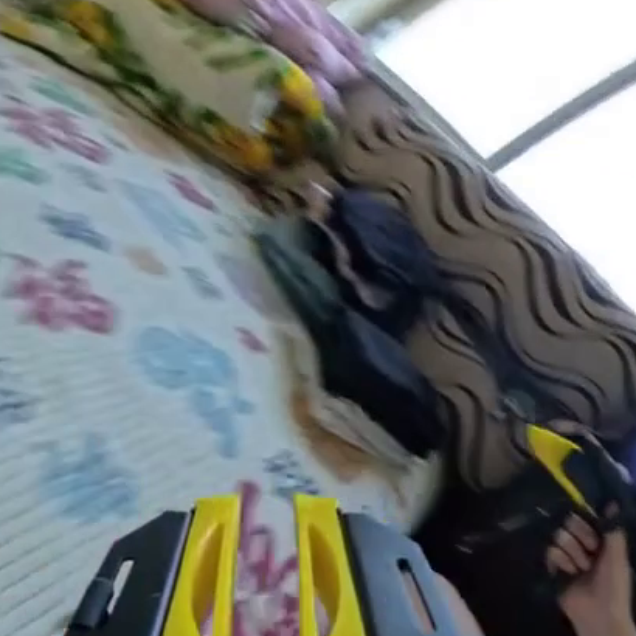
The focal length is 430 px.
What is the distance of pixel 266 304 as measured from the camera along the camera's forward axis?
2.533ft

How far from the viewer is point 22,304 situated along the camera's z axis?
360mm

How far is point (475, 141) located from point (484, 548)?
1.39 metres

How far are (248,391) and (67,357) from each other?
0.793ft

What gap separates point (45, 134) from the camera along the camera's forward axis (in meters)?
0.62

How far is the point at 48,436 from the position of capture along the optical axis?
0.29 meters

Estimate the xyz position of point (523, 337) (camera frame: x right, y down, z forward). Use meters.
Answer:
(0.499, 0.019, 1.027)

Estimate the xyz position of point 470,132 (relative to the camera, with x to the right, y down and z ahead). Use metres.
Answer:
(0.549, -0.710, 1.558)

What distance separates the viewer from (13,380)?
0.30 m

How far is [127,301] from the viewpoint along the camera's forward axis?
0.48 m

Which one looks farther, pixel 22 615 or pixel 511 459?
pixel 511 459

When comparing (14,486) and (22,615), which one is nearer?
(22,615)

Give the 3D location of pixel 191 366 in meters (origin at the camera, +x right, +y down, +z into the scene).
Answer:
(-0.145, 0.052, 0.491)

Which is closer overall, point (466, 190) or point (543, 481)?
point (543, 481)

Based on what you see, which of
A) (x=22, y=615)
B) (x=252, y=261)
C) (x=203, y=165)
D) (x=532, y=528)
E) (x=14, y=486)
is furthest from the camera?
(x=203, y=165)

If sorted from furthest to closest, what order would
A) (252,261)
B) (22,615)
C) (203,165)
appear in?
(203,165)
(252,261)
(22,615)

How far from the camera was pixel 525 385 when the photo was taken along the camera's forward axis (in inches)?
40.85

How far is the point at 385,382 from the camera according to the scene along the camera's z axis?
660mm

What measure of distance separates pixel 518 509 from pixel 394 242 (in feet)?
1.94

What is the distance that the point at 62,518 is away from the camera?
251 mm

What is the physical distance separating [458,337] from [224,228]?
0.61 m

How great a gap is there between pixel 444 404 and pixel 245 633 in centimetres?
84.0

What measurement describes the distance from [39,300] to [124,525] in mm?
240
